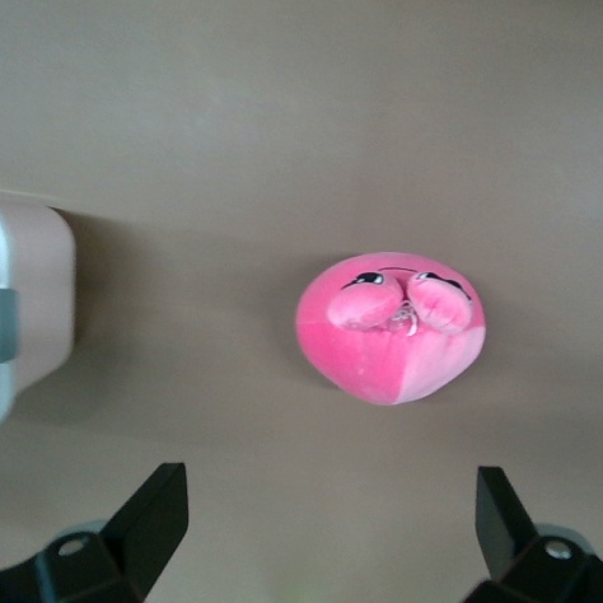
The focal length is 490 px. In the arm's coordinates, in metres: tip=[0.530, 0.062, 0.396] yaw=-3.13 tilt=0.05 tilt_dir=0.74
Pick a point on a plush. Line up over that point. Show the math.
Plush: pixel (389, 323)
Going straight down, the gripper lands at: (365, 326)
Gap right in the picture ≈ 0.020 m
Gap up in the picture ≈ 0.005 m
Picture right, in the arm's axes = (cos(yaw), sin(yaw)) = (cos(-3.13), sin(-3.13)) = (-1.000, -0.012)
Picture up, in the arm's axes = (-sin(yaw), cos(yaw)) = (0.012, -1.000)
Move = gap right × picture right + gap up × picture up = 0.020 × (-1.000, -0.012) + 0.005 × (0.012, -1.000) = (-0.020, -0.005) m
Target = tip + move = (0.530, 0.062) + (-0.020, -0.005) = (0.510, 0.057) m
Length of the move = √((-0.020)² + (-0.005)²) = 0.021 m
Lined up before moving (within 0.02 m)? 0.021 ≥ 0.02, so no
